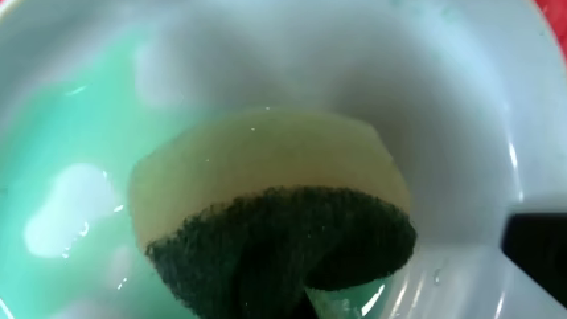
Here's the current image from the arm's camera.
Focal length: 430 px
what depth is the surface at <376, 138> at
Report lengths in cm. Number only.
12.4
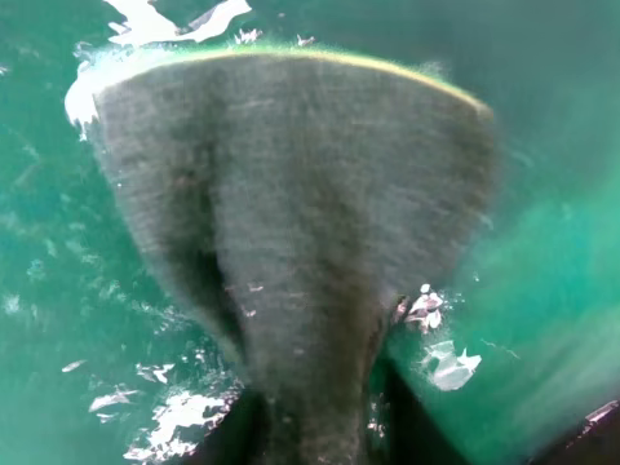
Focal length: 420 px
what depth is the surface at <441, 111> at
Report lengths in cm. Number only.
7.8
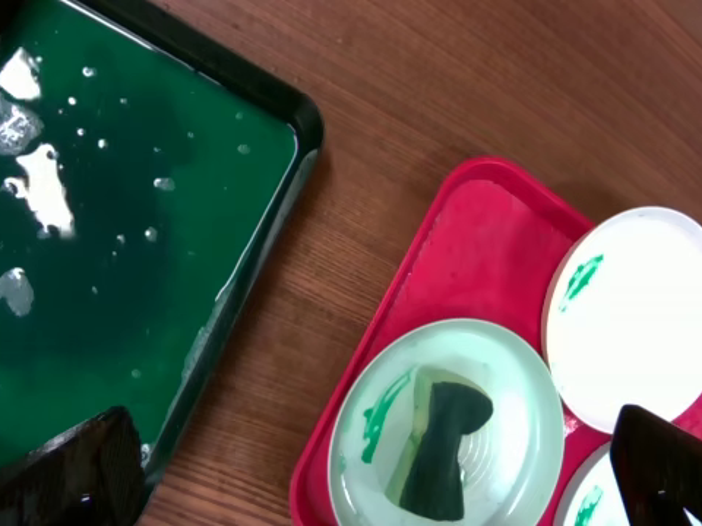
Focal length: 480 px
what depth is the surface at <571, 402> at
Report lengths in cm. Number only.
35.8
